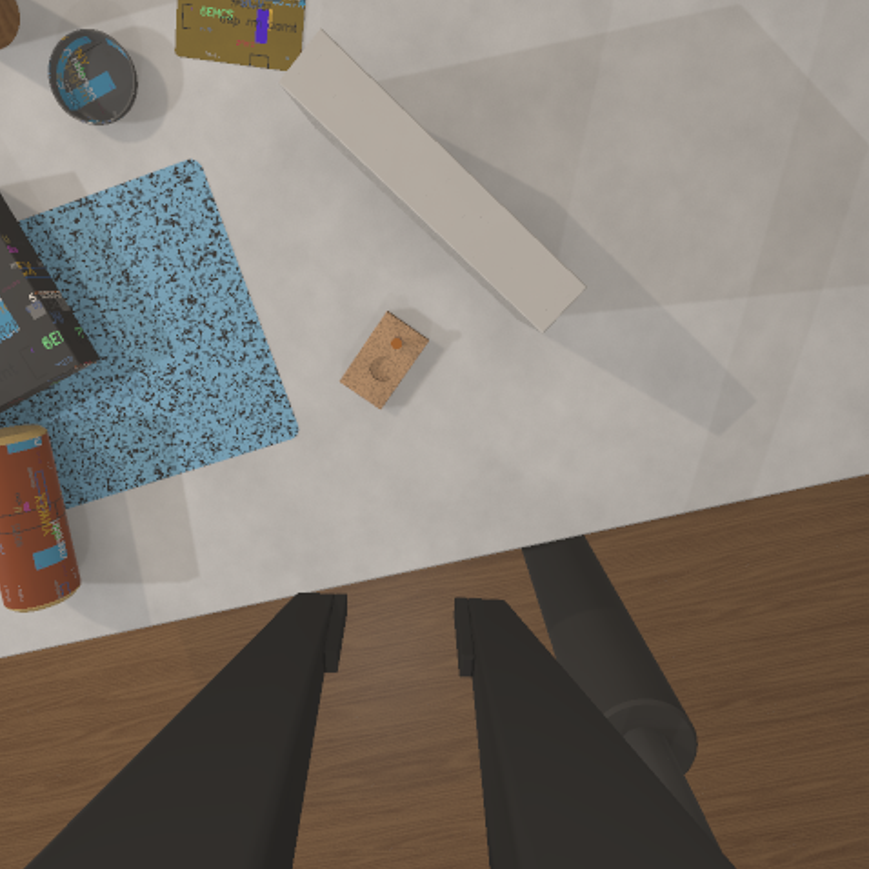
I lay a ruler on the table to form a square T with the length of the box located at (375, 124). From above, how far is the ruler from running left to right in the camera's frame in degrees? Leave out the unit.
47
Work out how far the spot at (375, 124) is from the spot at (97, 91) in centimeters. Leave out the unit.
23.1
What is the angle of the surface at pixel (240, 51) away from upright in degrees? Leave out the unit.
90
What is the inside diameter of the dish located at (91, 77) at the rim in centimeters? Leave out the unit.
5.6
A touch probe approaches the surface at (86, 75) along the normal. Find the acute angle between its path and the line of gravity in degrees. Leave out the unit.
0
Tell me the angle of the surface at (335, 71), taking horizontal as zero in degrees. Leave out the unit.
0
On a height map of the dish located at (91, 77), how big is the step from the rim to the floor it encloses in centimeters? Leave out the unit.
1.0
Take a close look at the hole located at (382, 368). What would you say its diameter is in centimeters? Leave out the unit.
1.9
